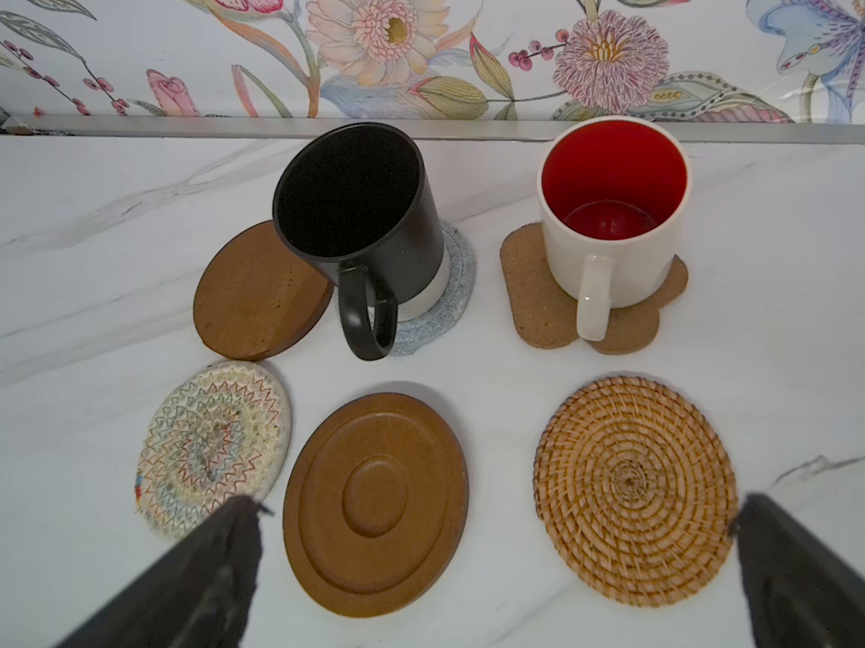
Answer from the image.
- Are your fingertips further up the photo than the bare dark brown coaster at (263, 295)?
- No.
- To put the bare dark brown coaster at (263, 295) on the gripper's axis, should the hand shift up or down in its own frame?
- In the gripper's own frame, the vertical direction toward the bare dark brown coaster at (263, 295) is down.
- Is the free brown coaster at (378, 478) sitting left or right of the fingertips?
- In this image, the free brown coaster at (378, 478) sits on the gripper's left.
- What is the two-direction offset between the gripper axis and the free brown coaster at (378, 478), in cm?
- To line the gripper up with the free brown coaster at (378, 478) in its own frame, it should move 7.1 cm left and 15.1 cm down.
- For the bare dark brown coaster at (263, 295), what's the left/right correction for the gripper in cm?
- The off-center distance of the bare dark brown coaster at (263, 295) from the gripper centerline is 17.4 cm left.
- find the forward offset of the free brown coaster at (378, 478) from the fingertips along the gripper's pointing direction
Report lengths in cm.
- The approach depth from the fingertips to the free brown coaster at (378, 478) is about 13.7 cm.
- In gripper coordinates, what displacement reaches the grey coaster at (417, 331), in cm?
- In the end effector's own frame, reaching the grey coaster at (417, 331) takes a move of 5.6 cm left, 10.5 cm down and 21.1 cm forward.
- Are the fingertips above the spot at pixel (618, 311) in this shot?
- No.
